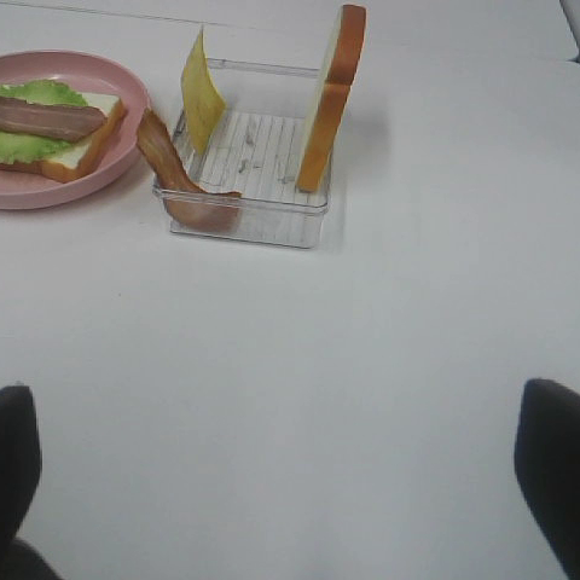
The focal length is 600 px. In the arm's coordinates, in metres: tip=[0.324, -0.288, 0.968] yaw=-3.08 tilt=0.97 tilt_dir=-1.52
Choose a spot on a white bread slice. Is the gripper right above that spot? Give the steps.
White bread slice: at (343, 48)
Spot straight below the gripper: below the picture
Gap right in the picture ≈ 0.056 m
Gap up in the picture ≈ 0.320 m
Picture right, in the arm's axes = (cos(yaw), sin(yaw)) = (cos(-3.08), sin(-3.08)) = (-0.998, -0.062)
Picture up, in the arm's axes = (-sin(yaw), cos(yaw)) = (0.062, -0.998)
Move = gap right × picture right + gap up × picture up = 0.056 × (-0.998, -0.062) + 0.320 × (0.062, -0.998) = (-0.036, -0.323) m
Target = tip + move = (0.324, -0.288) + (-0.036, -0.323) = (0.288, -0.611) m
Distance to move = √((-0.036)² + (-0.323)²) = 0.325 m
Lined up (within 0.02 m)? 0.325 ≥ 0.02, so no
